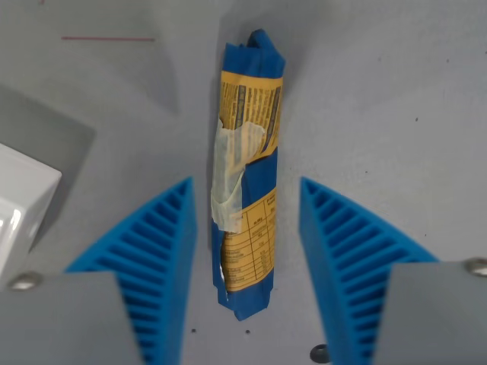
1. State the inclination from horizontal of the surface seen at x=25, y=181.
90 degrees
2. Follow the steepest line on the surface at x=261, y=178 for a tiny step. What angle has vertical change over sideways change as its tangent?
48 degrees
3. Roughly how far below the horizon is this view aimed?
65 degrees
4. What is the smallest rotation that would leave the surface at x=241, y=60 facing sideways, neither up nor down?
38 degrees
